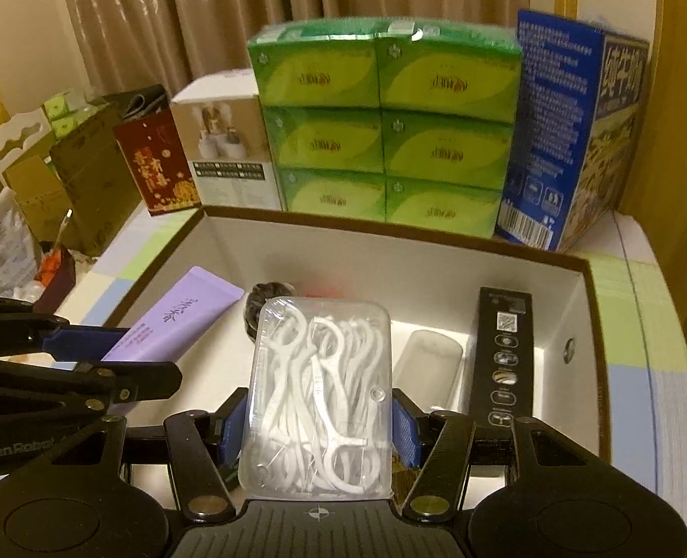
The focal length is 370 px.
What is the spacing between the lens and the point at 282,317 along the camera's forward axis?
144mm

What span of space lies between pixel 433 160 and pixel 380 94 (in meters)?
0.089

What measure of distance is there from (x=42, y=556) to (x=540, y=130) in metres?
0.428

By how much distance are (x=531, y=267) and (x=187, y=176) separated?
45.1 cm

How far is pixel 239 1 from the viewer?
1.037 metres

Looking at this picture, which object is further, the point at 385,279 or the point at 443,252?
the point at 385,279

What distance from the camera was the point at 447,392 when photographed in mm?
299

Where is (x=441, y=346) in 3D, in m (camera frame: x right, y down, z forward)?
(0.090, 0.060, 0.333)

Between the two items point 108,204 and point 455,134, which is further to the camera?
point 108,204

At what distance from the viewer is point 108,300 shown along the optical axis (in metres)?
0.420

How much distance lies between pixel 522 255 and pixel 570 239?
204 millimetres

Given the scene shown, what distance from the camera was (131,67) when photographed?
1327 millimetres

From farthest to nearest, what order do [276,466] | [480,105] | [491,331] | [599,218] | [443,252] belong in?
[599,218] > [480,105] > [443,252] > [491,331] > [276,466]

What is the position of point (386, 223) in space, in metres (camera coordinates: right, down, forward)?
(0.033, -0.043, 0.291)

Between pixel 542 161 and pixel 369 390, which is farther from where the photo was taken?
pixel 542 161

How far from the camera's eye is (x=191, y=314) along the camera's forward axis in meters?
0.174

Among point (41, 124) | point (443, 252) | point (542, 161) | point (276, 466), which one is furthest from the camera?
point (41, 124)

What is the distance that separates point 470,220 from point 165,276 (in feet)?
1.078

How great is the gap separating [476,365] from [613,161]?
366 millimetres

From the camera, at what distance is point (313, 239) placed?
321 millimetres

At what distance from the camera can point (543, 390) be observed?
294mm

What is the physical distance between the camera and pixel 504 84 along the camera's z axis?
29.0 cm

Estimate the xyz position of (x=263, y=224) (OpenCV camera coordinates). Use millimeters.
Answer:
(-70, -48, 327)
